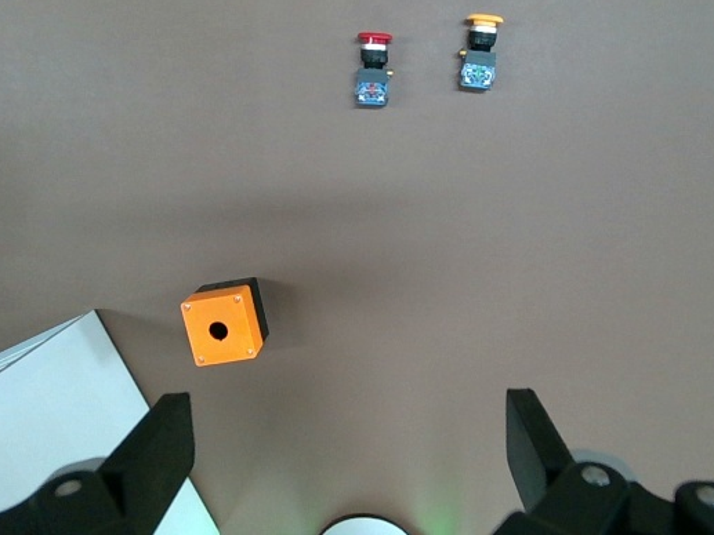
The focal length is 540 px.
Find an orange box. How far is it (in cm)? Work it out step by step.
Pixel: (225, 324)
Edges: (186, 330), (264, 315)
Apparent span = √((264 − 186)² + (330 − 315)²) = 79 px
True span ≈ 8.8 cm
Distance = focal length × true span / apparent span = 540 × 8.8 / 79 = 60.2 cm
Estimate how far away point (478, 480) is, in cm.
69.7
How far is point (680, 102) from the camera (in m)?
0.60
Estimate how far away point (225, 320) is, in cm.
59.8
